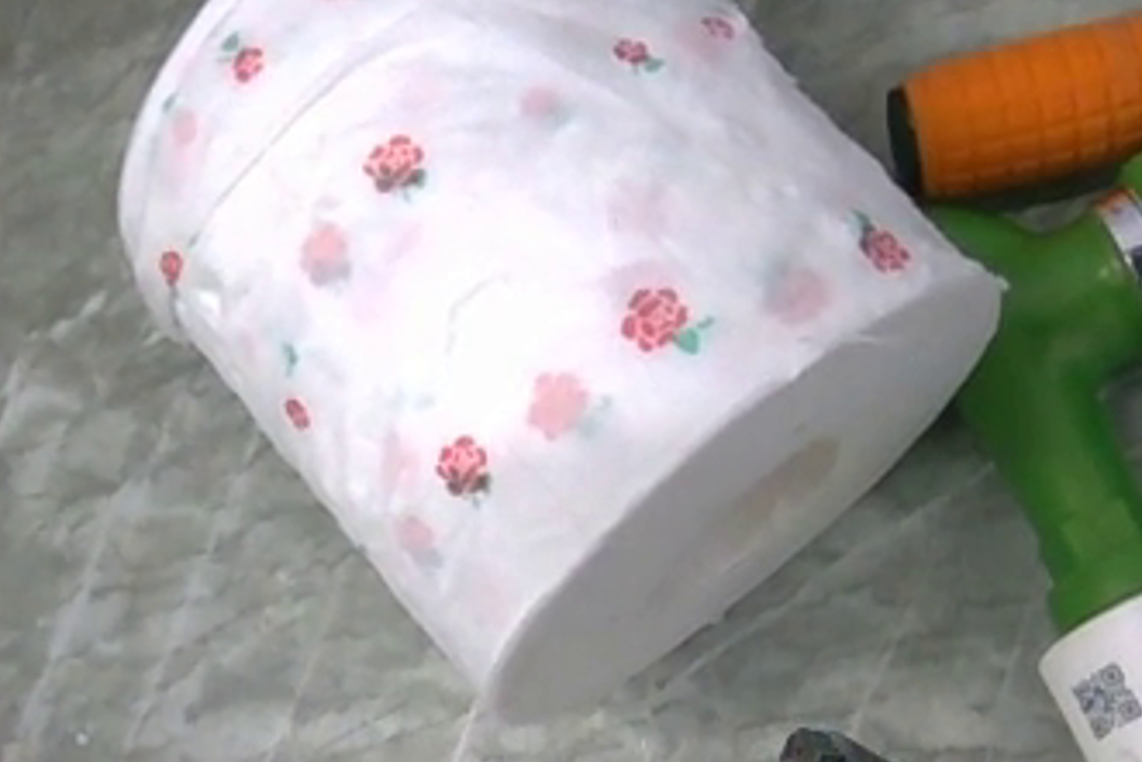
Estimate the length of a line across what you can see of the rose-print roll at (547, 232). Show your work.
Real span ≈ 10.1 cm
Opposite edges: (285, 456), (764, 49)
Span in pixels = √((764 - 285)² + (456 - 49)²) = 629 px
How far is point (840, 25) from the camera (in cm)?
31.3
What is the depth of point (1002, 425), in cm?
26.8
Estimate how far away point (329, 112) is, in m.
0.235
